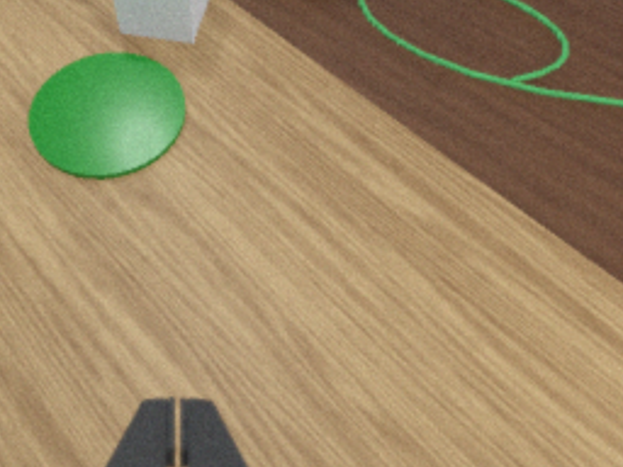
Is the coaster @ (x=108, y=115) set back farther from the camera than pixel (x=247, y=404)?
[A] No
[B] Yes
[B] Yes
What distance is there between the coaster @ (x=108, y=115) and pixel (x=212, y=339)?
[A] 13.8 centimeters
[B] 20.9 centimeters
[A] 13.8 centimeters
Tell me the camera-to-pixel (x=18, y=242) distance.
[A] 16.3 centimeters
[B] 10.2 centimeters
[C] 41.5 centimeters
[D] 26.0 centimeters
[D] 26.0 centimeters
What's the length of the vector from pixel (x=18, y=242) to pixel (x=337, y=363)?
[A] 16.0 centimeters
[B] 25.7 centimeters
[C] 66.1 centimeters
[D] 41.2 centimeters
[A] 16.0 centimeters
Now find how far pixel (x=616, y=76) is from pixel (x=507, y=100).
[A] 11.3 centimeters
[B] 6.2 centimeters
[B] 6.2 centimeters
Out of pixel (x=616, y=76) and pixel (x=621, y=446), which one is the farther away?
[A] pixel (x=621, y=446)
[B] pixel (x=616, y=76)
[B] pixel (x=616, y=76)
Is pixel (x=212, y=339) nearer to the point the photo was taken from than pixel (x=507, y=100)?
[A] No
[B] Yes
[B] Yes
